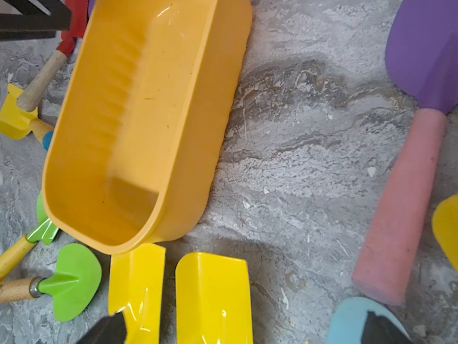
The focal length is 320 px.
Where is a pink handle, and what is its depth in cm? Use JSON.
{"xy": [382, 272], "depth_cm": 15.7}
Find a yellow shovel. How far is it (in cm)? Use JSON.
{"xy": [212, 279], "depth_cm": 23.3}
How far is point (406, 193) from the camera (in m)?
0.171
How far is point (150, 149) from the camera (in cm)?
32.2
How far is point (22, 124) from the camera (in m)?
0.475
